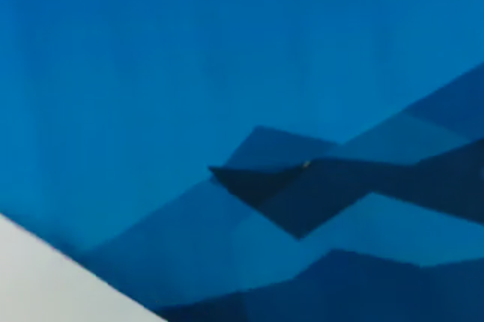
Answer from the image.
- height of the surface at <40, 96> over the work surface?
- about 0.000 meters
